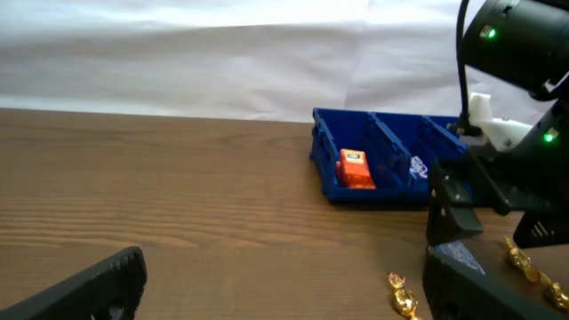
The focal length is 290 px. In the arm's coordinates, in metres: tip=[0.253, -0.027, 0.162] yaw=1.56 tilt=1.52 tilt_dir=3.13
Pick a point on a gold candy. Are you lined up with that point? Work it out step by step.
Gold candy: at (404, 301)
Spot straight below the gripper: below the picture
Gap right in the picture ≈ 0.125 m
Gap up in the picture ≈ 0.107 m
Picture right, in the arm's axes = (cos(yaw), sin(yaw)) = (cos(1.56), sin(1.56)) = (0.011, 1.000)
Picture up, in the arm's axes = (-sin(yaw), cos(yaw)) = (-1.000, 0.011)
Move = gap right * picture right + gap up * picture up = 0.125 * (0.011, 1.000) + 0.107 * (-1.000, 0.011) = (-0.106, 0.126) m
Goal = tip + move = (0.253, -0.027) + (-0.106, 0.126) = (0.147, 0.099) m
Distance to move = sqrt((-0.106)^2 + 0.126^2) = 0.165 m
Lined up (within 0.02 m)? 0.165 >= 0.02, so no
